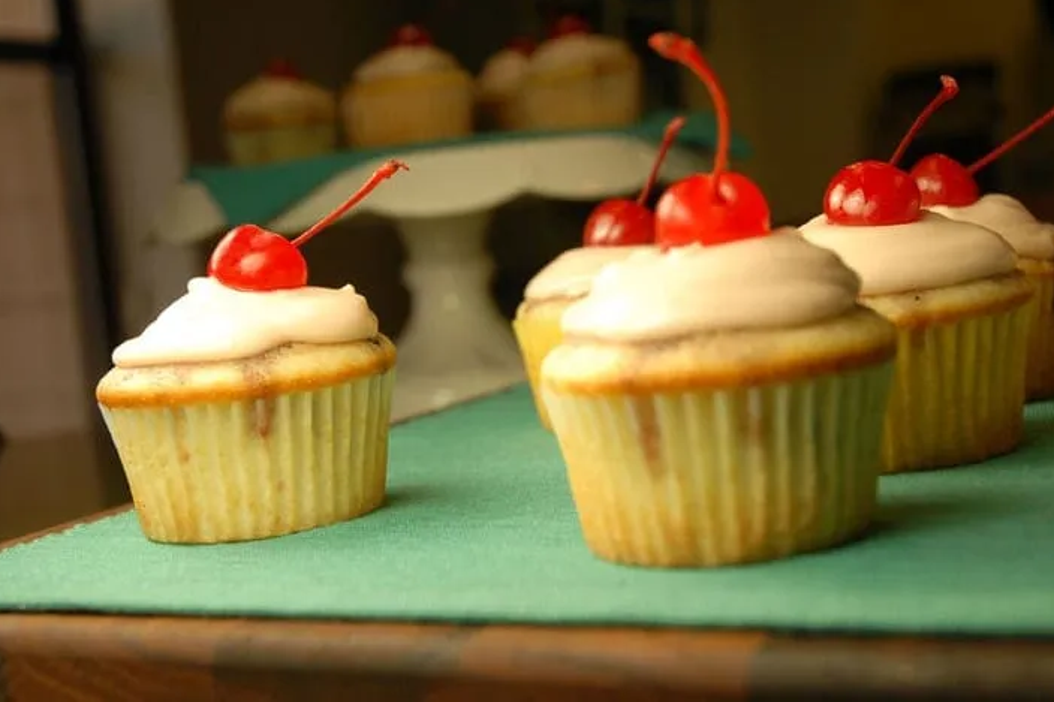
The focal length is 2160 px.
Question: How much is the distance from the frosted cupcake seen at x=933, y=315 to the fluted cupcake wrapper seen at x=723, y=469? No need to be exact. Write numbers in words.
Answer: Eleven centimetres.

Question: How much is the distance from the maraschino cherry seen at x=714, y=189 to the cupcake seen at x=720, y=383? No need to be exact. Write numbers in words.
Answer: Five centimetres.

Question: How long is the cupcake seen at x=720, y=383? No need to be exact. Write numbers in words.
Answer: Eleven centimetres.

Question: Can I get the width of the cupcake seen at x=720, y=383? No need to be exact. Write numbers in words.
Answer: Eight centimetres.

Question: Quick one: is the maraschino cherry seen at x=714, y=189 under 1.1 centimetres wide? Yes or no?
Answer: No.

